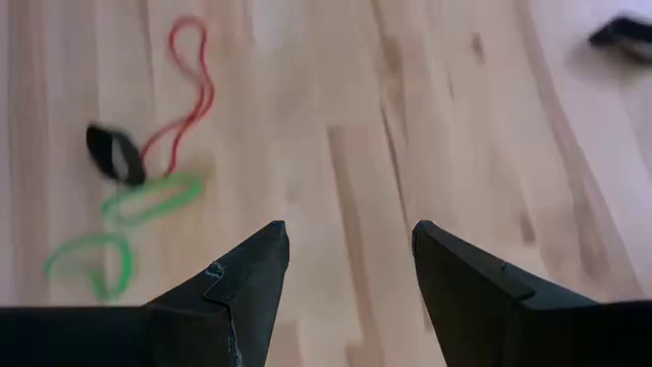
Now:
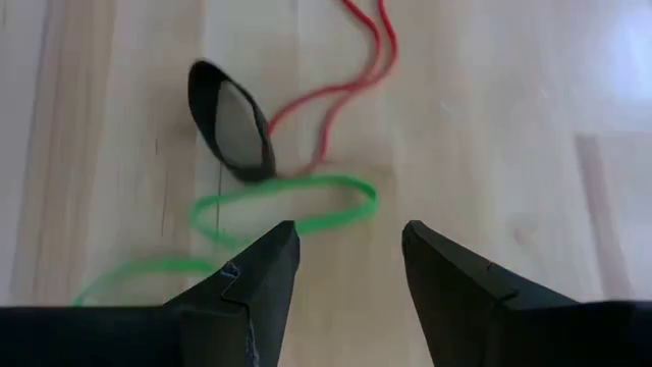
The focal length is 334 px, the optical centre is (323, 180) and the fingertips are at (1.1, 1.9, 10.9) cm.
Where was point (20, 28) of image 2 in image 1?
out of view
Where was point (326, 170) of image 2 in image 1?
[177, 173]
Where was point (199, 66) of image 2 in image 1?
[90, 127]
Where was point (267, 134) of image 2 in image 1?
[138, 157]
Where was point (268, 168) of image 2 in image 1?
[141, 177]
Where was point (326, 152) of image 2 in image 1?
[176, 162]
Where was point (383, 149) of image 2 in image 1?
[209, 155]
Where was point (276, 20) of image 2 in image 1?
[139, 83]
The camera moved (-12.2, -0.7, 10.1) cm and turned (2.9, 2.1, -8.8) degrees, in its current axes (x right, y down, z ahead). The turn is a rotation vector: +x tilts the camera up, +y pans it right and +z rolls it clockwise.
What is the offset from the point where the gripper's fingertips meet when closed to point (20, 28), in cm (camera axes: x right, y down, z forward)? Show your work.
Match in image 1: out of view, so can't triangulate
Depth ≈ 15.9 cm
Right of the camera ≈ -14.6 cm
Down from the camera ≈ -7.3 cm
Offset = (right, down, depth) − fingertips = (-14.6, -7.3, 15.9) − (1.1, 1.9, 10.9) = (-15.7, -9.2, 5.0) cm
Is that point where the fingertips would close? no
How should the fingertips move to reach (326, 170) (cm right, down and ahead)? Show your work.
Match in image 1: (177, 173)
Lens distortion: small
Without the rotation = (177, 173) rotated by (-2.9, -2.1, 8.8) degrees = (164, 166)
Parallax in x = 164 − 326 = -162 px
Pixels from centre = 164 − 323 = -159 px
Depth = (focal length × move right − pixels from centre × move ahead) ÷ parallax = (334 × (-12.2) − (-159) × 10.1) ÷ (-162) = (-4074.8 − (-1605.9)) ÷ (-162) = -2468.9 ÷ (-162) = 15.2 cm
Right of the camera = (x − centre x) × depth ÷ focal length = (326 − 323) × 15.2 ÷ 334 = 0.1 cm
Down from the camera = (y − centre y) × depth ÷ focal length = (170 − 180) × 15.2 ÷ 334 = -0.5 cm
Offset = (right, down, depth) − fingertips = (0.1, -0.5, 15.2) − (1.1, 1.9, 10.9) = (-1.0, -2.4, 4.3) cm
Is that point where the fingertips would close? no
